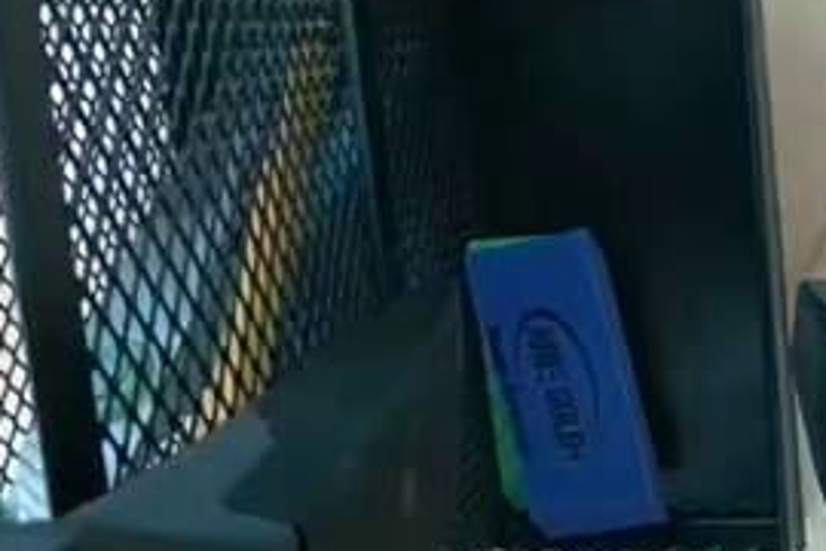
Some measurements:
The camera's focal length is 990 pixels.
In this image, is the blue eraser-like block at (567, 387) narrower than 44 millimeters?
a) Yes
b) No
Answer: a
length the blue eraser-like block at (567, 387) please
a) 8 millimeters
b) 15 millimeters
c) 50 millimeters
d) 27 millimeters
Answer: c
